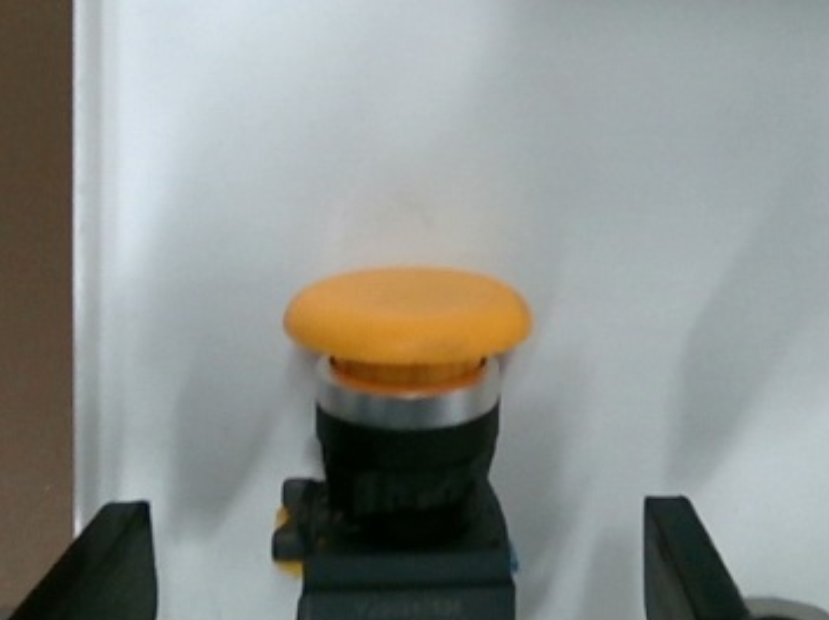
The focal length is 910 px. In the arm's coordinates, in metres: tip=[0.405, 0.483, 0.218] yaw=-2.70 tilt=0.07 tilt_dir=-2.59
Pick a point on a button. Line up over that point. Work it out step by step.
Button: at (403, 504)
Going straight down, the gripper lands at: (397, 520)
Error right in the image ≈ 0.001 m
Error up in the image ≈ 0.017 m
Image right, in the arm's axes = (cos(yaw), sin(yaw)) = (cos(-2.70), sin(-2.70)) = (-0.904, -0.427)
Image up, in the arm's axes = (-sin(yaw), cos(yaw)) = (0.427, -0.904)
Move = error right * image right + error up * image up = 0.001 * (-0.904, -0.427) + 0.017 * (0.427, -0.904) = (0.006, -0.016) m
Goal = tip + move = (0.405, 0.483) + (0.006, -0.016) = (0.411, 0.467) m
Distance to move = sqrt(0.006^2 + (-0.016)^2) = 0.017 m
Lined up already (within 0.02 m)? 0.017 < 0.02, so yes
